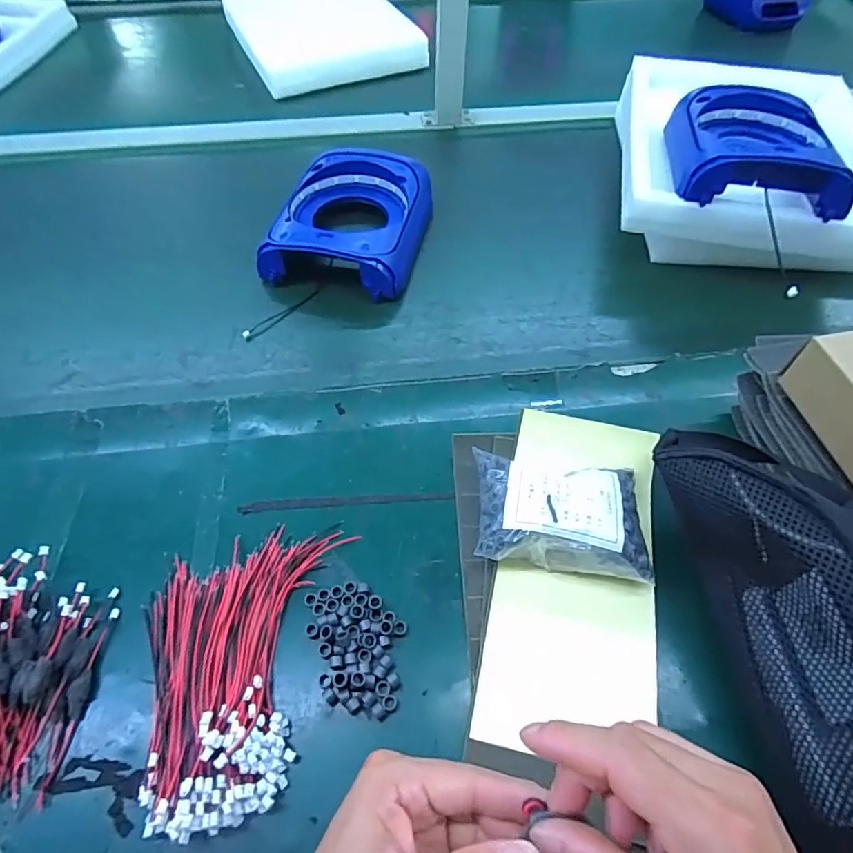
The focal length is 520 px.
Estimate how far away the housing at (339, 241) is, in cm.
64.1
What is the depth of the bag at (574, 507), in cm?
42.2
